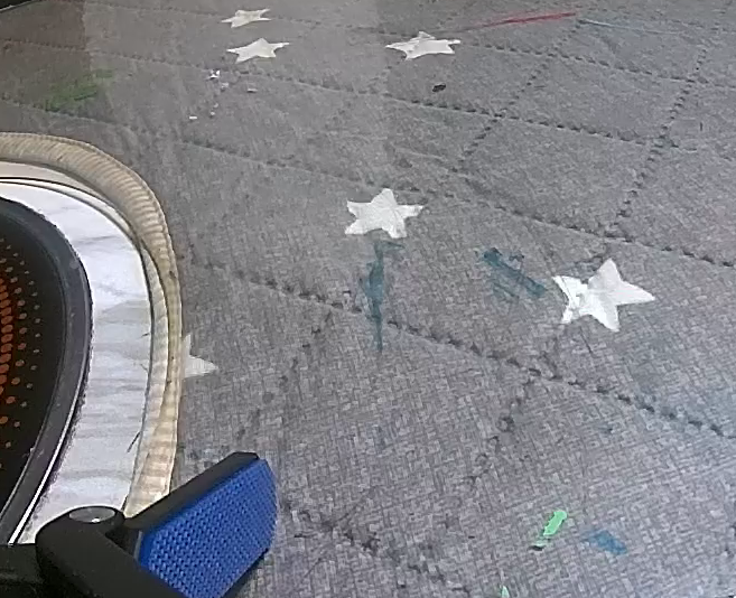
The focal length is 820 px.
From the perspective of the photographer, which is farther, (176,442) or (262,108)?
(262,108)

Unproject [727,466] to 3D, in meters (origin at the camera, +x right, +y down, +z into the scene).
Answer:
(0.069, 0.034, 0.149)

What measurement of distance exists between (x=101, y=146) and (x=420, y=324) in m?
0.158

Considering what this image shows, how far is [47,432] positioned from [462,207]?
125mm

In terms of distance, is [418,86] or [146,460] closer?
[146,460]

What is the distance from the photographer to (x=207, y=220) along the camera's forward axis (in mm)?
242

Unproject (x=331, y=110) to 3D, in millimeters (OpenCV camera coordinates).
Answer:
(-14, -65, 286)

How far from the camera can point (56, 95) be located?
33.5 centimetres

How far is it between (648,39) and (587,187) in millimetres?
115

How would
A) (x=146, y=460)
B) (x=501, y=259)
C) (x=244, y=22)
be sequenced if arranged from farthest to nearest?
(x=244, y=22) > (x=501, y=259) > (x=146, y=460)

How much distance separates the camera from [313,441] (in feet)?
0.563

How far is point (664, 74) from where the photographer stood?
28.1 centimetres

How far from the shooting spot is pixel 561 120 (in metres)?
0.261

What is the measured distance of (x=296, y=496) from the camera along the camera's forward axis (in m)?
0.161

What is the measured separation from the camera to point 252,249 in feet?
0.744

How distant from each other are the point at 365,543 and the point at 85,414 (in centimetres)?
8.2

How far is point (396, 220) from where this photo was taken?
22.8cm

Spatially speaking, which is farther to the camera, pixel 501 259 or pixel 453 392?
pixel 501 259

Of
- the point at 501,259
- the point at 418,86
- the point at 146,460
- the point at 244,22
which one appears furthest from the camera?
the point at 244,22

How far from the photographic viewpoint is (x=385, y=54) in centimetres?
31.8

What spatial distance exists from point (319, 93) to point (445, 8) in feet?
0.303

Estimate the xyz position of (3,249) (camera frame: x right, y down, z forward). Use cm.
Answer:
(-12.0, -1.5, 25.4)

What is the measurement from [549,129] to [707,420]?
12.7cm
